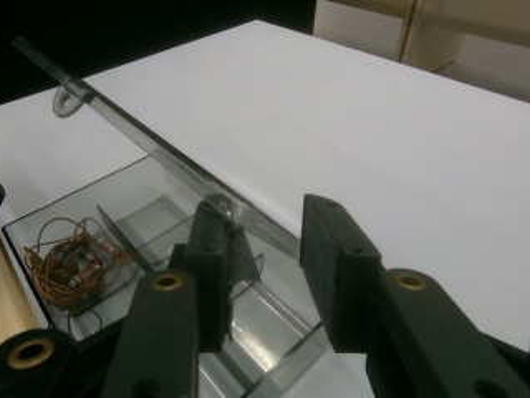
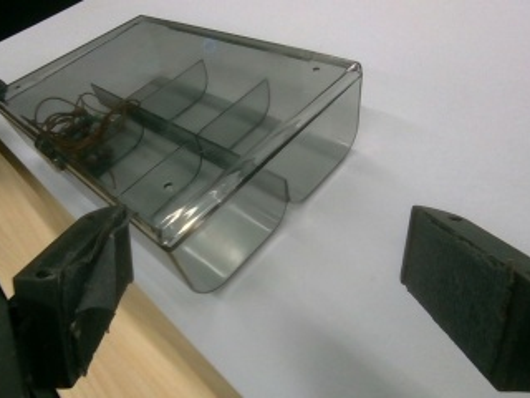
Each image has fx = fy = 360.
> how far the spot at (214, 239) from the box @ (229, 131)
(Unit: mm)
89
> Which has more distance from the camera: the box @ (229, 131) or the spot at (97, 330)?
box @ (229, 131)
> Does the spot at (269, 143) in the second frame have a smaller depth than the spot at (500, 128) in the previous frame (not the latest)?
Yep.
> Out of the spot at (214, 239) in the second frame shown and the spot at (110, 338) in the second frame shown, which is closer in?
spot at (214, 239) in the second frame shown
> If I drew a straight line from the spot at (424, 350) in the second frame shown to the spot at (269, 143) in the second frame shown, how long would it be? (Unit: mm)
95
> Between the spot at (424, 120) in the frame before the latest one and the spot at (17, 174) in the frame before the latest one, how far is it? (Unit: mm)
418
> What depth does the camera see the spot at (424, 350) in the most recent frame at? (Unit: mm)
132
